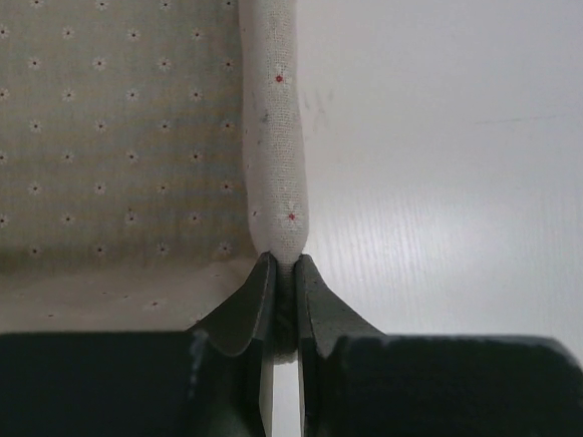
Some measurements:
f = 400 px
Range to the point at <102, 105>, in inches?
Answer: It's about 10 in away.
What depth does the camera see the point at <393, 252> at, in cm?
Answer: It's about 32 cm away.
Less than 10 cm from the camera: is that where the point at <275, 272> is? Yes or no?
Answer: No.
